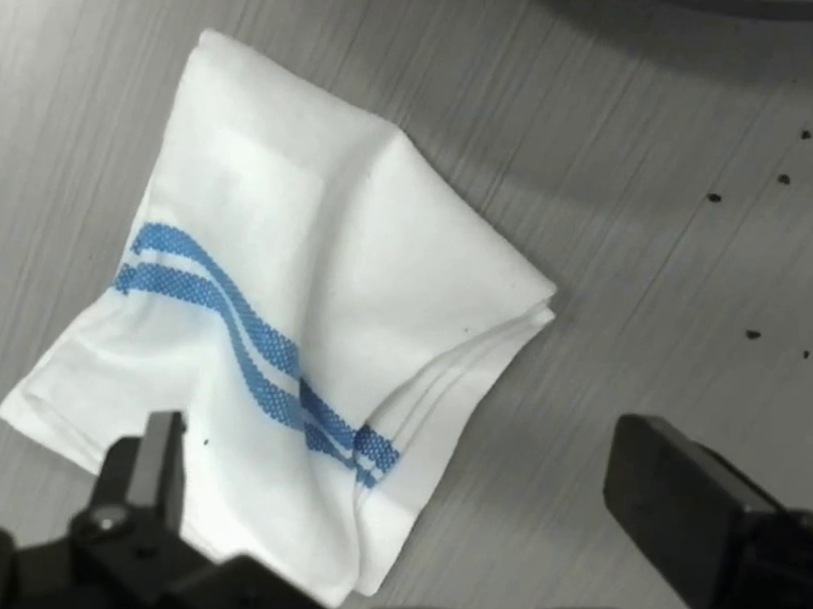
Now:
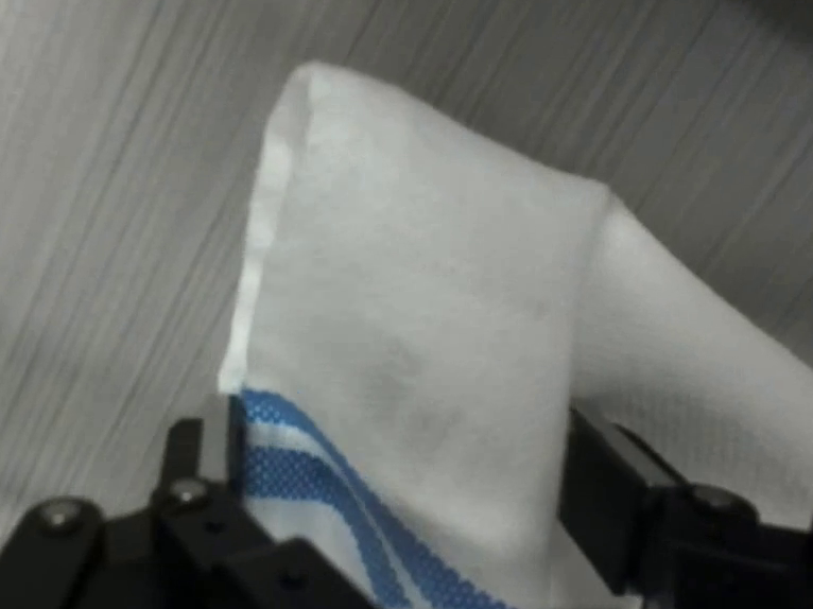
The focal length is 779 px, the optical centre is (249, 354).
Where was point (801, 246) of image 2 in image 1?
[621, 162]
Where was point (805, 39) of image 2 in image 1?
[608, 39]
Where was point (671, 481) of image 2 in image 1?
on the gripper
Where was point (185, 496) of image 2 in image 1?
on the gripper
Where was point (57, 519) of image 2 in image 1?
on the gripper
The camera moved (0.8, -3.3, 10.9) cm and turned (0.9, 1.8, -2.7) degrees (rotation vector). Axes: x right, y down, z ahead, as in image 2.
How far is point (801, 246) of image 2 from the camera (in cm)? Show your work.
Same point in image 1: (621, 162)
Lens distortion: small
With the camera's turn undone = (621, 162) rotated by (-0.9, -1.8, 2.7) degrees = (598, 194)
Disparity in x = 598 - 801 = -203 px
Pixels from centre = 598 - 249 = 349 px
Depth = (focal length × move right - pixels from centre × move ahead) / disparity = (779 × 0.8 - 349 × 10.9) / (-203) = (623.2 - 3804.1) / (-203) = -3180.9 / (-203) = 15.7 cm
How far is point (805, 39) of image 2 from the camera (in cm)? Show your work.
Same point in image 1: (608, 39)
Lens distortion: small
With the camera's turn undone = (608, 39) rotated by (-0.9, -1.8, 2.7) degrees = (590, 74)
Disparity in x = 590 - 805 = -215 px
Pixels from centre = 590 - 249 = 341 px
Depth = (focal length × move right - pixels from centre × move ahead) / disparity = (779 × 0.8 - 341 × 10.9) / (-215) = (623.2 - 3716.9) / (-215) = -3093.7 / (-215) = 14.4 cm
